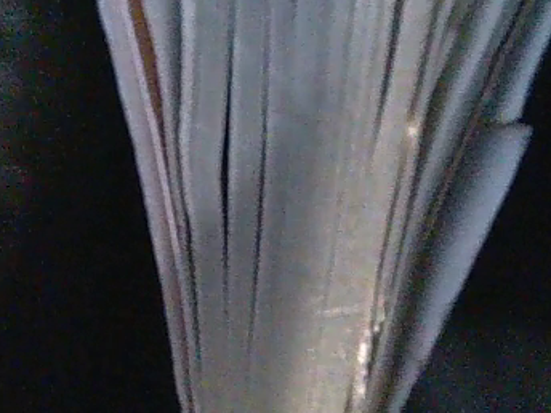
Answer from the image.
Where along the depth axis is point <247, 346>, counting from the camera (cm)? 5.7
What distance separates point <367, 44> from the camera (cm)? 5.1
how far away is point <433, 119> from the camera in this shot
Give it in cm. 5.5
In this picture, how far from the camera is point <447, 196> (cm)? 5.8
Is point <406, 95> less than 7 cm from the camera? Yes.
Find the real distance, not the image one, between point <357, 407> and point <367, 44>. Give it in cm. 3.4
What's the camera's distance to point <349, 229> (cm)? 5.5
